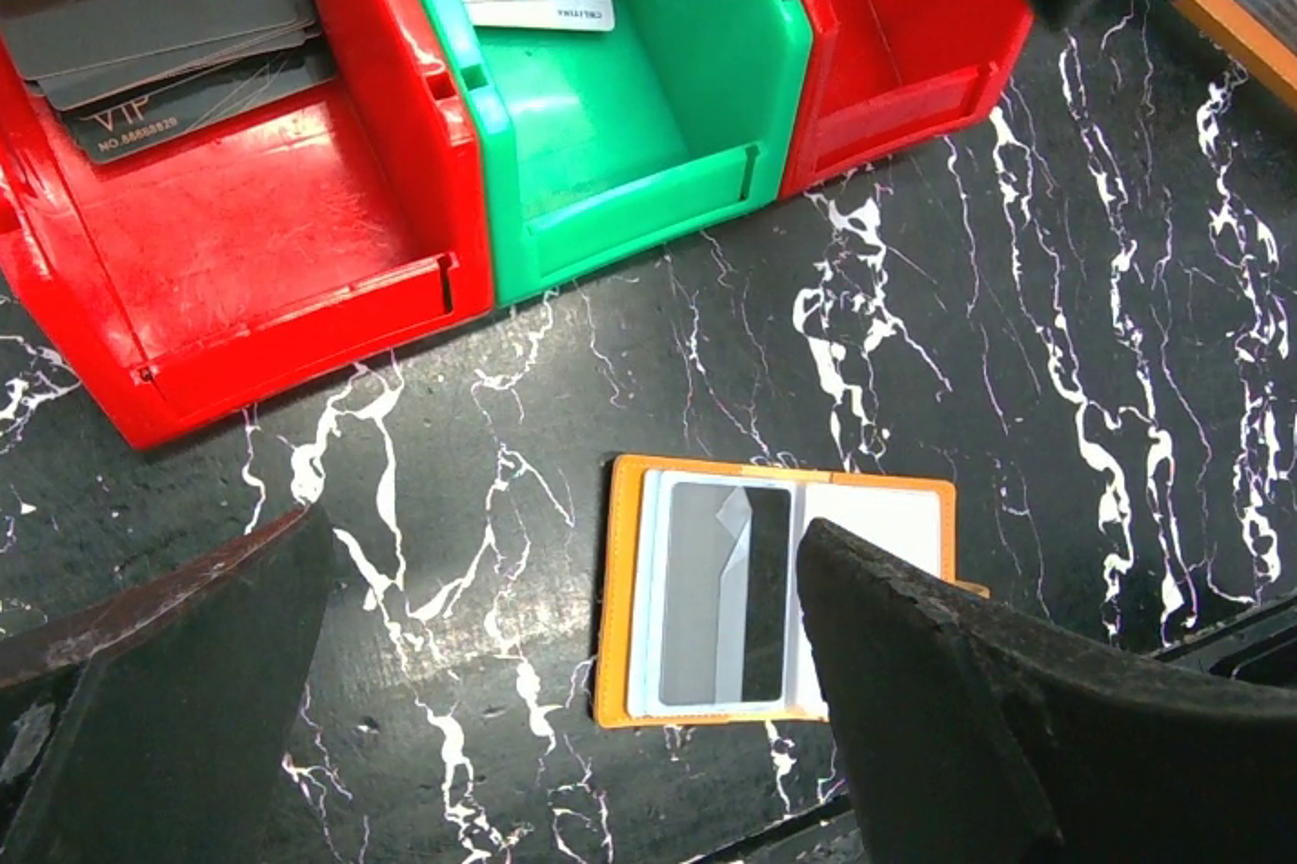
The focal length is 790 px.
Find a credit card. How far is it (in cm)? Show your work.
Pixel: (128, 122)
Edge pixels: (75, 141), (331, 58)
Size in pixels = sqrt((331 - 75)**2 + (141 - 58)**2) = 269 px
Actual size ~ 8.6 cm
Distance = focal length * actual size / size in pixels = 790 * 8.6 / 269 = 25.3 cm
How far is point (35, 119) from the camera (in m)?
0.238
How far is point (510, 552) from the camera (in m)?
0.293
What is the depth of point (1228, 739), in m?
0.052
